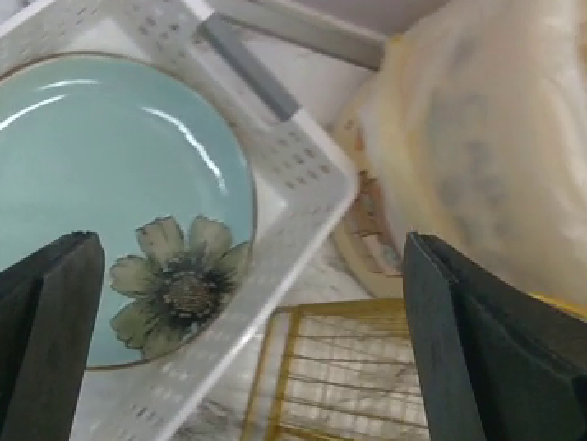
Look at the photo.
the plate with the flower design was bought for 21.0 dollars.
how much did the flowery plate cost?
it cost 21.0 dollars.
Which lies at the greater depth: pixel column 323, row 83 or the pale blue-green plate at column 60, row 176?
pixel column 323, row 83
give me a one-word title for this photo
tableware
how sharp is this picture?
it's fairly soft and blurry, without much fine detail.
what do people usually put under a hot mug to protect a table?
a coaster
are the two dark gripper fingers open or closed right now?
open
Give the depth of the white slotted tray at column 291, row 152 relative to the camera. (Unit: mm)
429 millimetres
